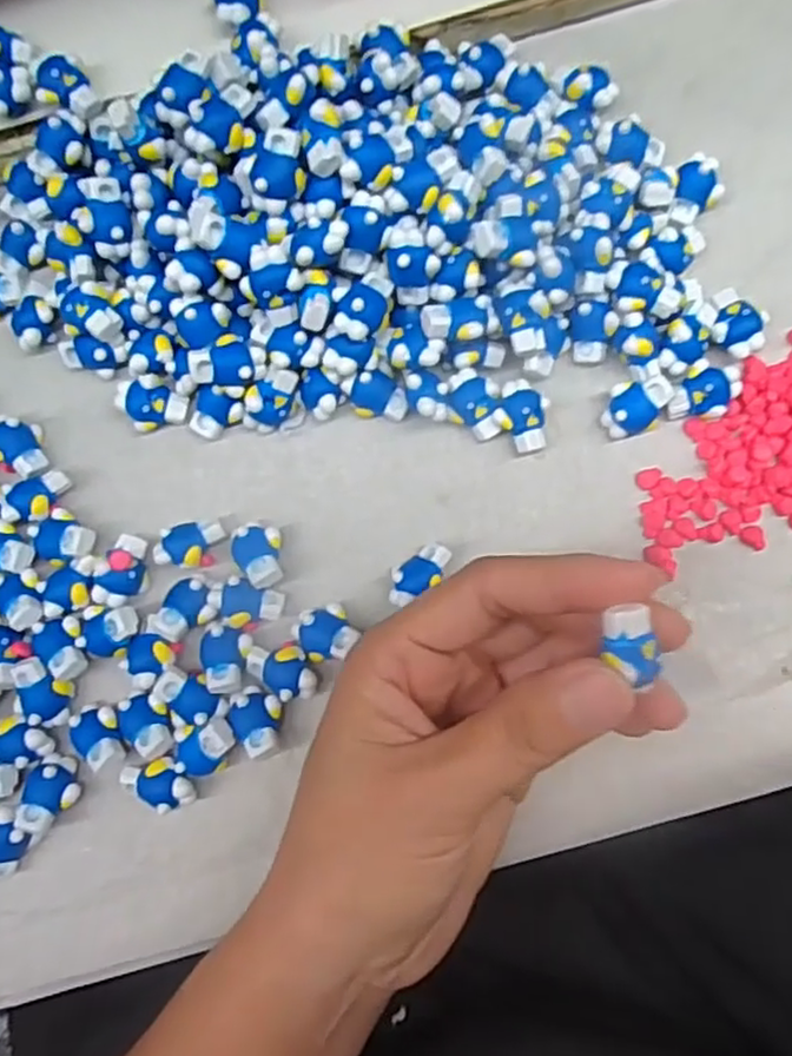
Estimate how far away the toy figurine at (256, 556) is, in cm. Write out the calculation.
Edge pixels: (257, 524), (257, 588)
True span: about 2.0 cm
Span in pixels = 588 - 524 = 64 px
Focal length: about 760 px
Depth = focal length * true span / span in pixels = 760 * 2.0 / 64 = 23.8 cm
